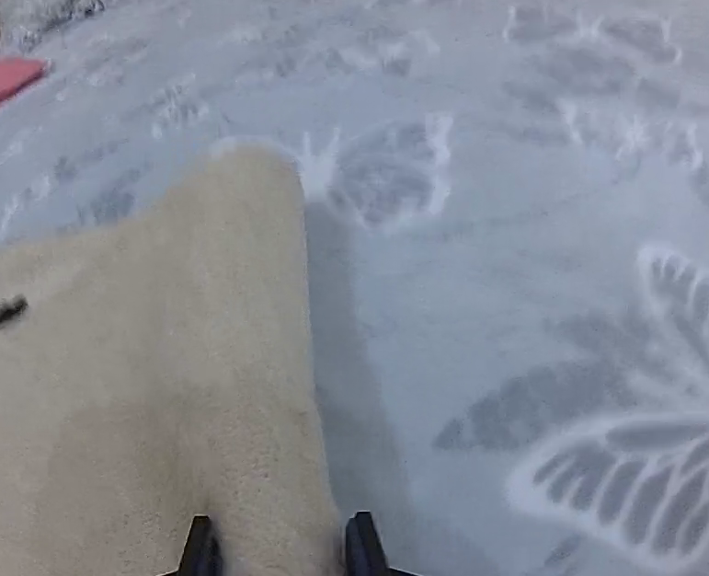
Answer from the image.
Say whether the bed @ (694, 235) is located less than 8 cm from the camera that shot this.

No

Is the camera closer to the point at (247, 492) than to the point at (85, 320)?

Yes

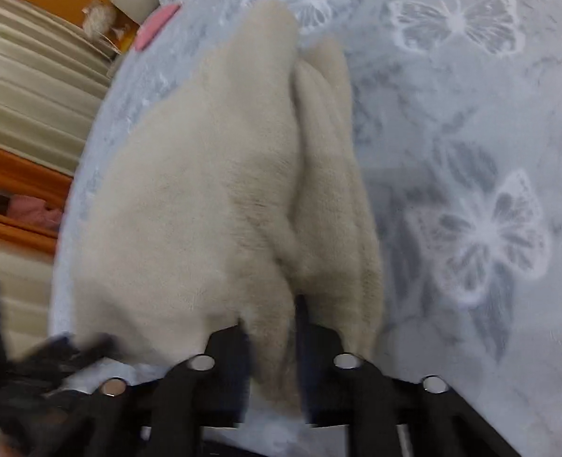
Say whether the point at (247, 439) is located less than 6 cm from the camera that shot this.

No

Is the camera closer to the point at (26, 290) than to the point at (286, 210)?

No

